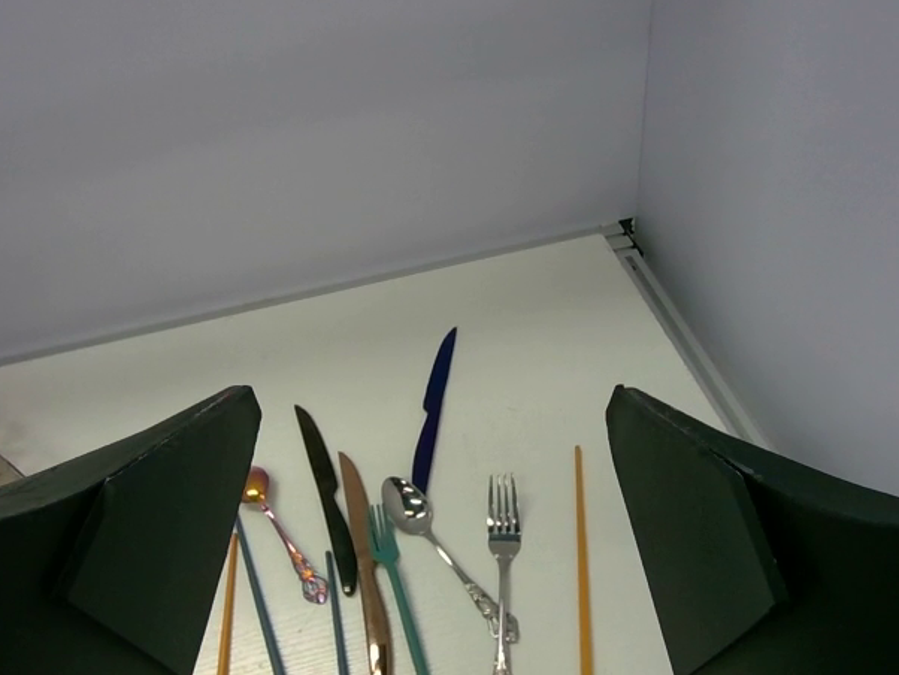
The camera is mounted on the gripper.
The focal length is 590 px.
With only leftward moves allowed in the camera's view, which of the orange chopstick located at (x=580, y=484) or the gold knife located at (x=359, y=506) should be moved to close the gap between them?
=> the orange chopstick
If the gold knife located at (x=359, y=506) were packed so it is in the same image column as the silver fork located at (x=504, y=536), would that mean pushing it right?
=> yes
